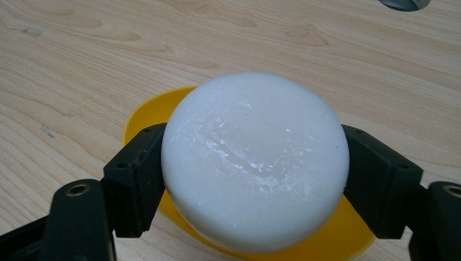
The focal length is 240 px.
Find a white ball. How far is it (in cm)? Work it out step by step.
Pixel: (254, 151)
Endpoints: (162, 162), (348, 162)
Span in pixels = 348 - 162 = 186 px
Physical span ≈ 6.0 cm
Distance = focal length × physical span / span in pixels = 240 × 6.0 / 186 = 7.7 cm
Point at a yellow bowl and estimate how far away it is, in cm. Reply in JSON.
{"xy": [345, 236], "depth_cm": 9.7}
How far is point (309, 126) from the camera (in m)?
0.077
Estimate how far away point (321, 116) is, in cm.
8.0
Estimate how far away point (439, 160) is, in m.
0.161
